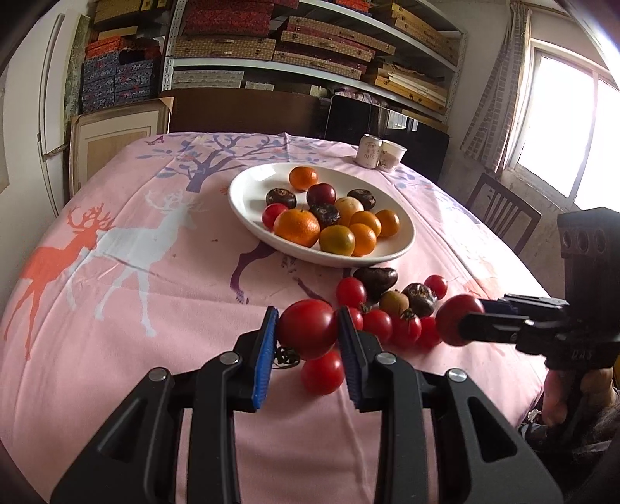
Prompt: Which word wrongly describes where the wooden chair at [503, 211] is relative to the paper cup at [393, 155], right or left?
Response: Left.

Prompt: Ranking the objects by how close they appear to the image's bottom edge, closest first, does the red tomato at [306, 333] rank above the can at [368, 151]?
Response: Yes.

Prompt: Looking from the bottom of the picture upward, is the red tomato at [306, 333] seen later than the wooden chair at [503, 211]?
Response: No.

Prompt: Sweeping across the image from its left edge, which of the red tomato at [306, 333] or the wooden chair at [503, 211] would the gripper draw level with first?
Response: The red tomato.

